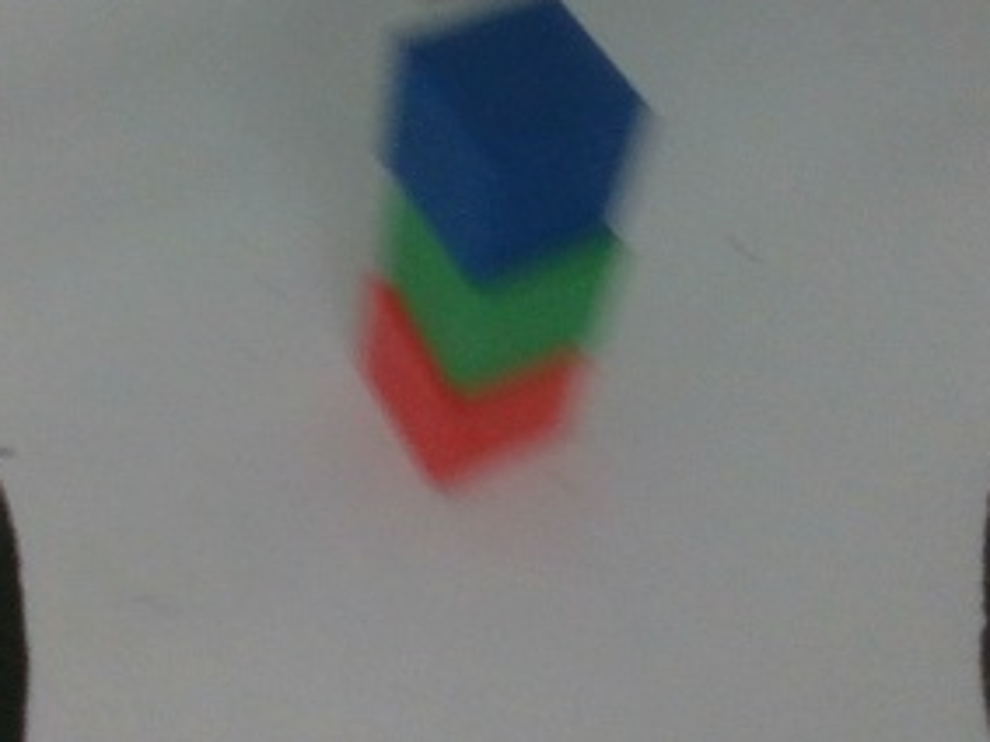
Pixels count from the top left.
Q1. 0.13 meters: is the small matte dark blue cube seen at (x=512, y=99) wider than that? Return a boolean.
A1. false

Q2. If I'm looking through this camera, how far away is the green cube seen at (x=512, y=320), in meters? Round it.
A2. 0.44

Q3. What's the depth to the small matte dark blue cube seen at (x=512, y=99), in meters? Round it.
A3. 0.41

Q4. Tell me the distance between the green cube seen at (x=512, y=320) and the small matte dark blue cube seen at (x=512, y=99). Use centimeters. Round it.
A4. 7

